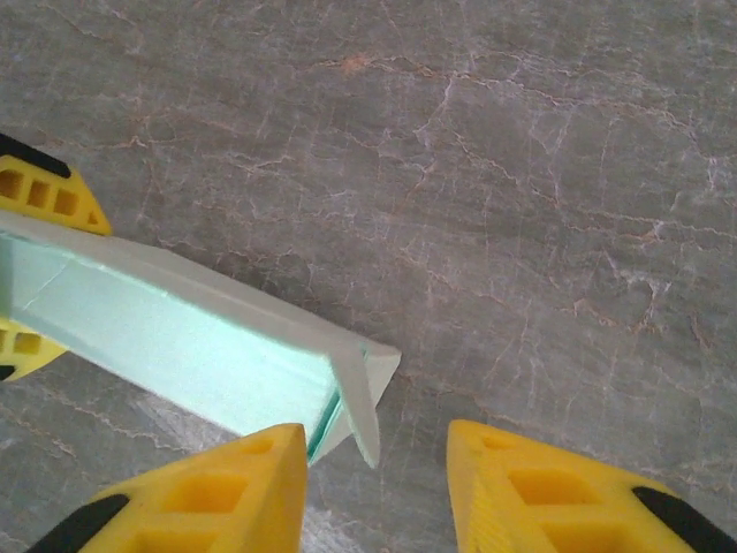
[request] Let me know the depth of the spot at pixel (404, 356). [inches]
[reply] 9.5 inches
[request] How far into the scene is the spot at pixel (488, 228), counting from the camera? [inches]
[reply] 9.7 inches
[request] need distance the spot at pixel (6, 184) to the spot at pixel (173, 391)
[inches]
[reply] 3.9 inches
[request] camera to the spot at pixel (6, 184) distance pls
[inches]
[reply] 6.5 inches
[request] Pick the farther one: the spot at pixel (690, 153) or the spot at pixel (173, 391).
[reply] The spot at pixel (690, 153)
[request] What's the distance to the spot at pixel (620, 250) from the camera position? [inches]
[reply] 9.2 inches
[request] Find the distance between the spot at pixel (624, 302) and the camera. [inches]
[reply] 9.0 inches
